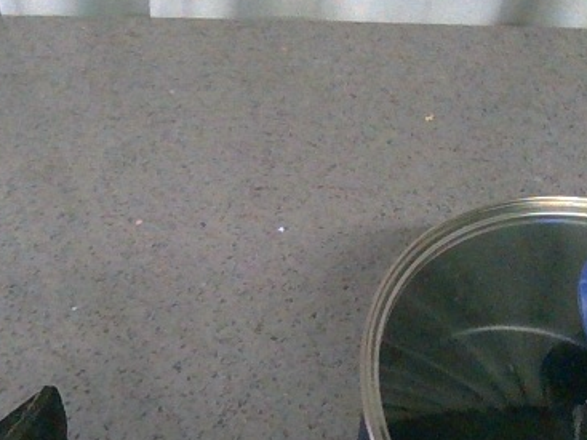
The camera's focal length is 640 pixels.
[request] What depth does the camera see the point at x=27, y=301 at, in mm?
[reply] 337 mm.
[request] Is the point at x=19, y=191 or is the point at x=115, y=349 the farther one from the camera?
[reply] The point at x=19, y=191.
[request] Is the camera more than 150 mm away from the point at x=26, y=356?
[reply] Yes.
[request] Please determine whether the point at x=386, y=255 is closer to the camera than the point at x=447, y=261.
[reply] No.
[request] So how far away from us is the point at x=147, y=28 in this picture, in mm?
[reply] 536 mm.
